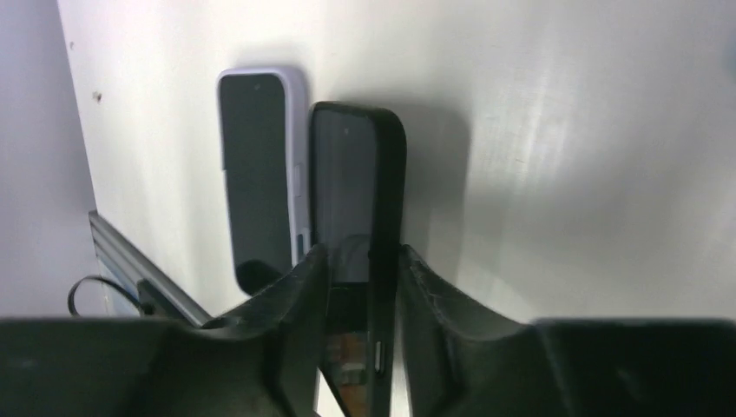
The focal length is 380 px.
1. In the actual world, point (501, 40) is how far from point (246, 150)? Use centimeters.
The distance is about 15.4 centimeters.
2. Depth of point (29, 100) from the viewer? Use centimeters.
Looks like 48.8 centimeters.
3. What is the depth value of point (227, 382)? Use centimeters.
It's roughly 4.9 centimeters from the lens.
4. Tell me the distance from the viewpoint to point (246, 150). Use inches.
8.8 inches from the camera.
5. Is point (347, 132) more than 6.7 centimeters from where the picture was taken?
yes
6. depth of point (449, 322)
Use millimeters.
Point (449, 322) sits about 73 millimeters away.
